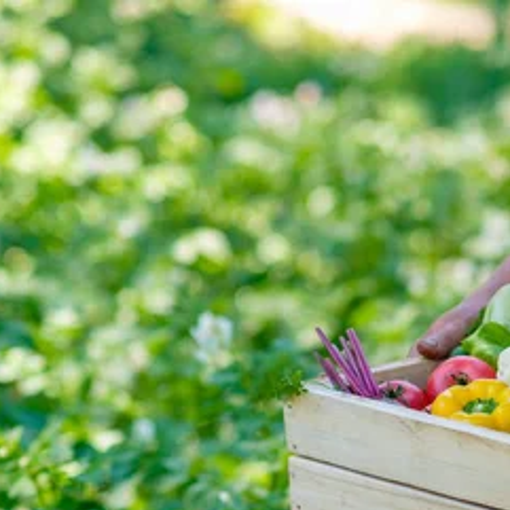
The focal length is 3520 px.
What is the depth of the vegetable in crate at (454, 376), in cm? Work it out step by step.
Opposite edges: (424, 392), (493, 367)
Actual size ≈ 9.1 cm
Size in pixels = √((493 - 424)² + (392 - 367)²) = 73 px
Distance from the camera = focal length · actual size / size in pixels = 3520 · 9.1 / 73 = 438.8 cm
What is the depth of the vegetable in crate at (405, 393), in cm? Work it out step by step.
Opposite edges: (381, 384), (428, 405)
Actual size ≈ 6.3 cm
Size in pixels = √((428 - 381)² + (405 - 384)²) = 51 px
Distance from the camera = focal length · actual size / size in pixels = 3520 · 6.3 / 51 = 434.8 cm
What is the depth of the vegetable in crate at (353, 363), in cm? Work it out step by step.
Opposite edges: (315, 328), (382, 397)
Actual size ≈ 11.7 cm
Size in pixels = √((382 - 315)² + (397 - 328)²) = 96 px
Distance from the camera = focal length · actual size / size in pixels = 3520 · 11.7 / 96 = 429.0 cm
